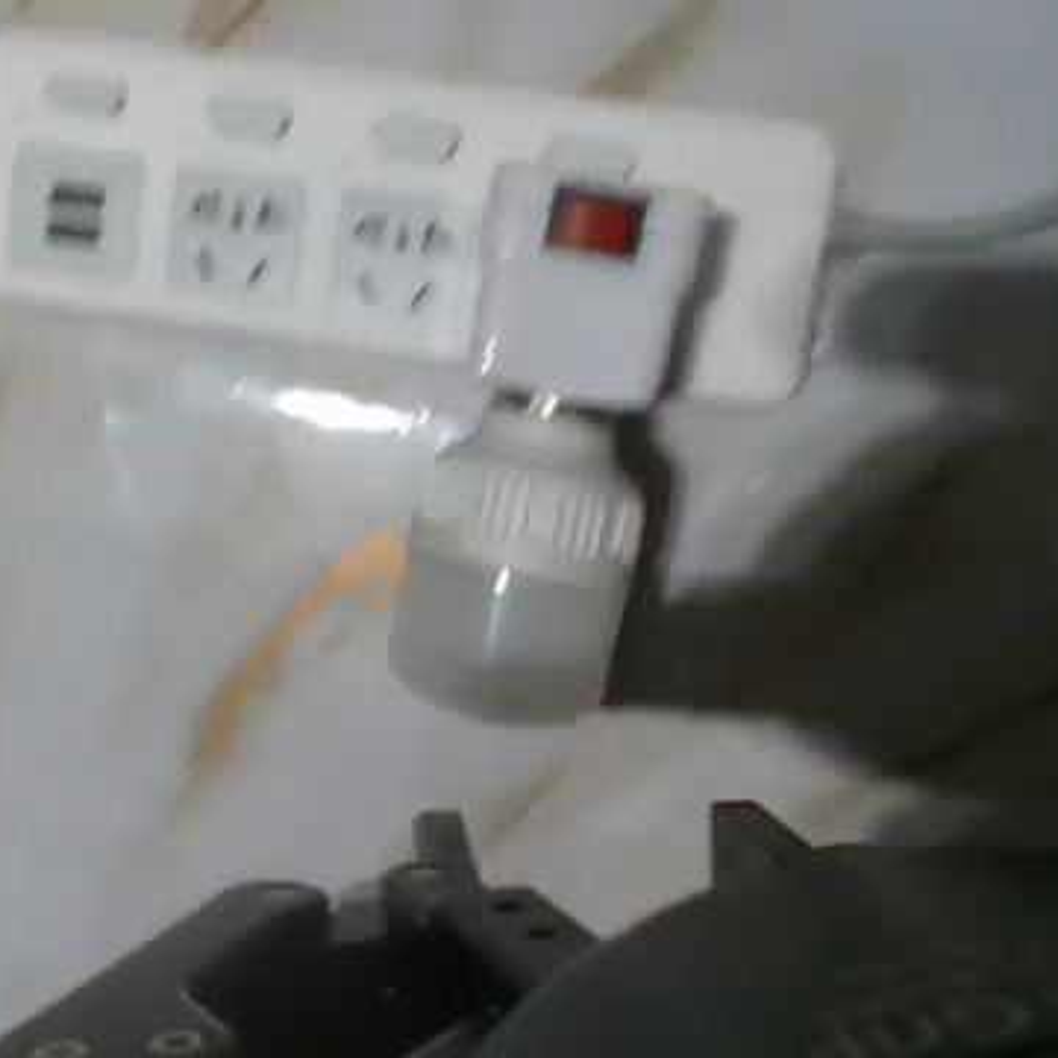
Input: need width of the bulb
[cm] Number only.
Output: 4.7
